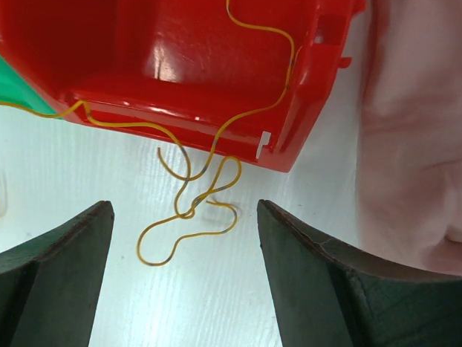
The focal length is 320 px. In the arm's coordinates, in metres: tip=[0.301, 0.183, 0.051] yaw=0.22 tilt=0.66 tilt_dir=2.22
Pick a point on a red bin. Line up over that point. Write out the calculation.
Red bin: at (170, 57)
Spot straight below the gripper: (208, 176)
Gap right in the picture ~ -0.021 m
Gap up in the picture ~ 0.067 m
Picture right, in the arm's axes = (cos(yaw), sin(yaw)) = (cos(0.22), sin(0.22)) = (0.976, 0.218)
Picture up, in the arm's axes = (-sin(yaw), cos(yaw)) = (-0.218, 0.976)
Move = gap right * picture right + gap up * picture up = -0.021 * (0.976, 0.218) + 0.067 * (-0.218, 0.976) = (-0.035, 0.061) m
Goal = tip + move = (0.301, 0.183) + (-0.035, 0.061) = (0.266, 0.244) m
Distance to move = sqrt((-0.035)**2 + 0.061**2) = 0.070 m
Already lined up (within 0.02 m)? 0.070 >= 0.02, so no
